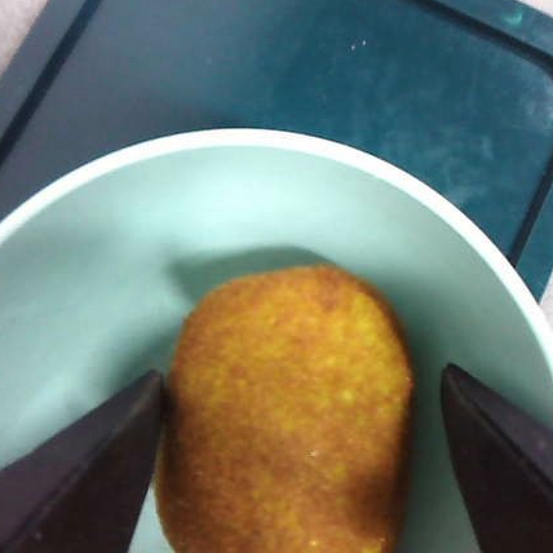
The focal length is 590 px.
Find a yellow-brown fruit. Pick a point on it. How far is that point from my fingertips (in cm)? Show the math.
Where the fingertips would meet: at (309, 384), depth: about 12.3 cm
Yellow-brown fruit: at (288, 405), depth: about 11.7 cm
Ahead = object depth - fingertip depth = 11.7 - 12.3 = -0.6 cm
Right of the fingertips: about -0.4 cm
Down from the fingertips: about 0.2 cm
Total distance = sqrt(ahead^2 + right^2 + down^2) = sqrt((-0.6)^2 + (-0.4)^2 + 0.2^2) = 0.7 cm
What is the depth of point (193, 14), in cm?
17.7
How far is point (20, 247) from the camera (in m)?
0.109
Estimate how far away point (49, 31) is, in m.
0.172
